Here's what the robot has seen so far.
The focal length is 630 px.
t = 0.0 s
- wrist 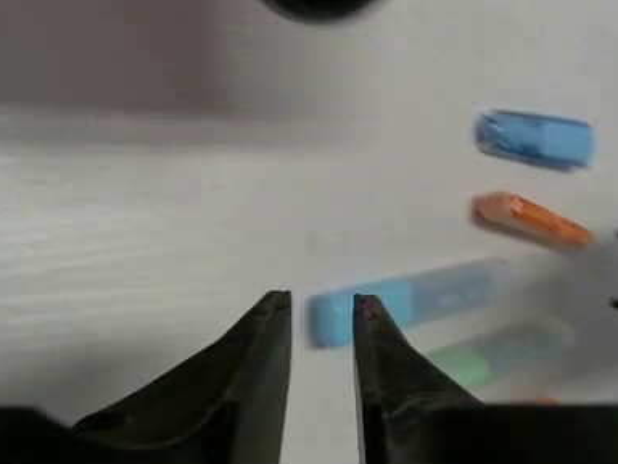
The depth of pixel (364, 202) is 28.7 cm.
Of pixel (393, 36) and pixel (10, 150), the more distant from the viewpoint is pixel (393, 36).
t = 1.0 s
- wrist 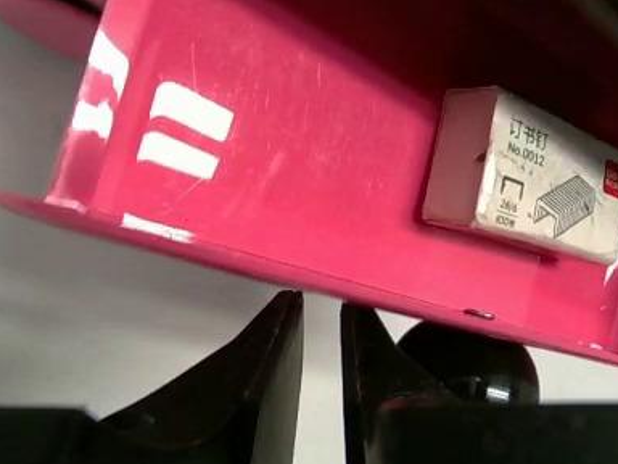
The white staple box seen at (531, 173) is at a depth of 14.7 cm.
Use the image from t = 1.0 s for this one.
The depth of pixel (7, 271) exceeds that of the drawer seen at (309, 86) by 8.0 cm.
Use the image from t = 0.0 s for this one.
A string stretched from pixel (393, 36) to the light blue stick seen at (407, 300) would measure 12.2 cm.
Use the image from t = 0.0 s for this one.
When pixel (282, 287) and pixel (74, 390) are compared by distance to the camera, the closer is pixel (74, 390).
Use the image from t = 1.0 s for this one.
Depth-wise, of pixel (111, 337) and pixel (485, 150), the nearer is pixel (485, 150).
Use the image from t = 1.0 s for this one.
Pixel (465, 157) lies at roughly 14.5 cm from the camera.
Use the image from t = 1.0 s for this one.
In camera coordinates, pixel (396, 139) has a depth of 15.0 cm.
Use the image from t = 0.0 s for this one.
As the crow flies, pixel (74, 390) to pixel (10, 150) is 8.5 cm.
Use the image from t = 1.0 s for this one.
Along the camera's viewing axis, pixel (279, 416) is 10.6 cm out.
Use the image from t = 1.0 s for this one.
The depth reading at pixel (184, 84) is 12.3 cm.
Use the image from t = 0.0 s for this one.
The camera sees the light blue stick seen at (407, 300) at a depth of 28.3 cm.
